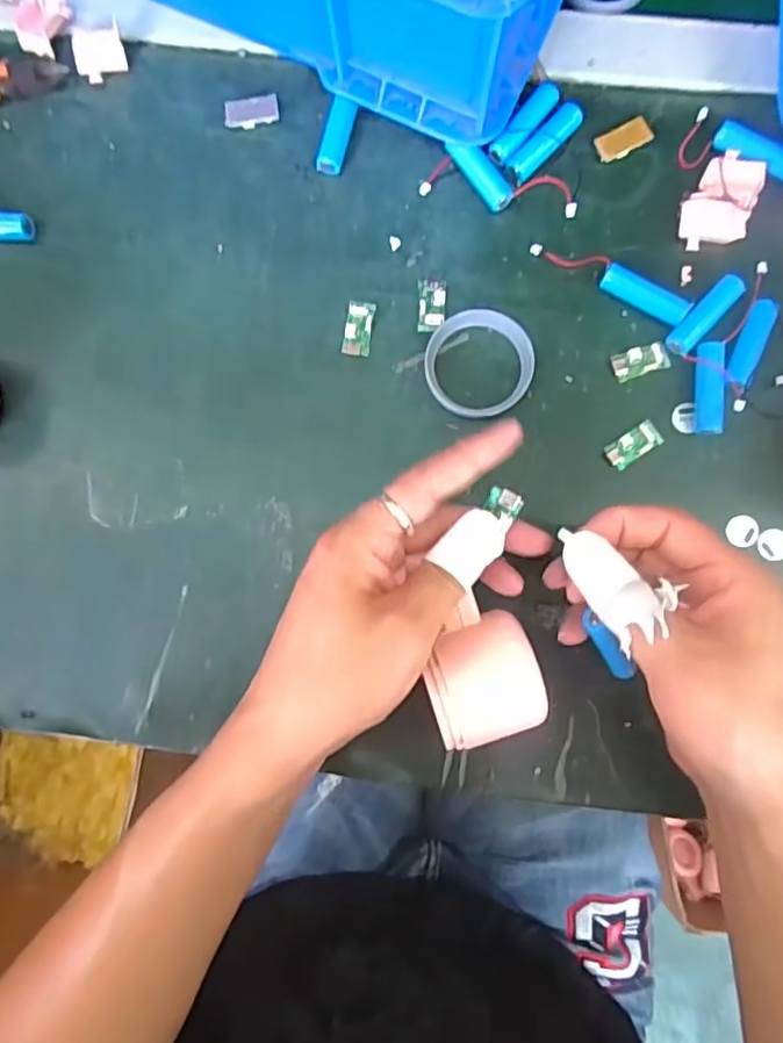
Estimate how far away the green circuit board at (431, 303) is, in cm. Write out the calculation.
Opposite edges: (432, 279), (431, 333)
Actual span ≈ 3.0 cm
Apparent span = √((432 − 431)² + (333 − 279)²) = 54 px
Focal length ≈ 660 px
Depth = focal length × actual span ÷ apparent span = 660 × 3.0 ÷ 54 = 36.7 cm
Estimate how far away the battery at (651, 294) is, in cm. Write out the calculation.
Opposite edges: (602, 274), (685, 317)
Actual span ≈ 5.1 cm
Apparent span = √((685 − 602)² + (317 − 274)²) = 93 px
Depth = focal length × actual span ÷ apparent span = 660 × 5.1 ÷ 93 = 36.2 cm
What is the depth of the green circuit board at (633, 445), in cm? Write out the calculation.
Opposite edges: (607, 463), (657, 429)
Actual span ≈ 3.2 cm
Apparent span = √((657 − 607)² + (463 − 429)²) = 60 px
Depth = focal length × actual span ÷ apparent span = 660 × 3.2 ÷ 60 = 35.2 cm
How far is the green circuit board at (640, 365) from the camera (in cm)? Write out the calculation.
Opposite edges: (611, 370), (667, 352)
Actual span ≈ 3.2 cm
Apparent span = √((667 − 611)² + (370 − 352)²) = 59 px
Depth = focal length × actual span ÷ apparent span = 660 × 3.2 ÷ 59 = 35.8 cm
